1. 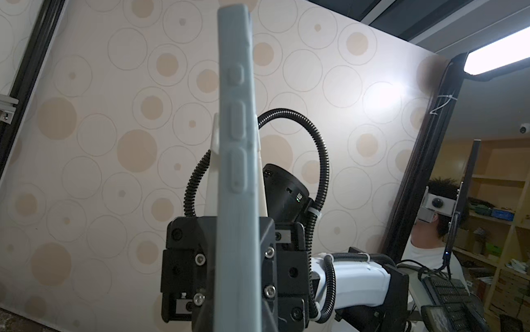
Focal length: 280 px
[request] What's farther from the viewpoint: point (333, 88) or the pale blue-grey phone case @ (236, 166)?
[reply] point (333, 88)
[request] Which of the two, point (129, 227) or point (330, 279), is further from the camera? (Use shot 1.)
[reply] point (129, 227)
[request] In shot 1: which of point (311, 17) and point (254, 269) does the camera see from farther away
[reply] point (311, 17)
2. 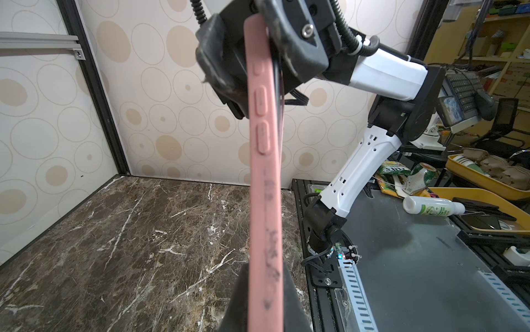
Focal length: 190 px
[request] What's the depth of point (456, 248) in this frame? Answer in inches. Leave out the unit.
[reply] 21
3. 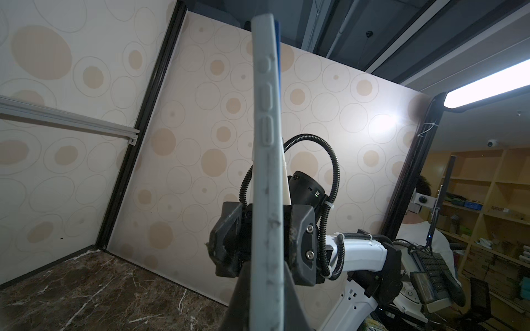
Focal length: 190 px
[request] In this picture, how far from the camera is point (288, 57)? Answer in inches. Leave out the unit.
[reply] 29
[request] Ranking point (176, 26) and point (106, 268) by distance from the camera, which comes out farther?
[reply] point (176, 26)
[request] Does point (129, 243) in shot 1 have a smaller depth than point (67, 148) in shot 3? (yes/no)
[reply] No.
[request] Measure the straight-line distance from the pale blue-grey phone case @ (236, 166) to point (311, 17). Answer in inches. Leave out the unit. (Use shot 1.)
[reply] 31
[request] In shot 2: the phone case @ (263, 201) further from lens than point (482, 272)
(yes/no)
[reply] No.
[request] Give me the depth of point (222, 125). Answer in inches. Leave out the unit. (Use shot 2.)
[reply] 27
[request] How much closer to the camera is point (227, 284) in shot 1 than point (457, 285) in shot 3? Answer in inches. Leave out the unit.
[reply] 25
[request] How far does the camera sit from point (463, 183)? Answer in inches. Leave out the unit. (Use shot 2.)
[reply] 43
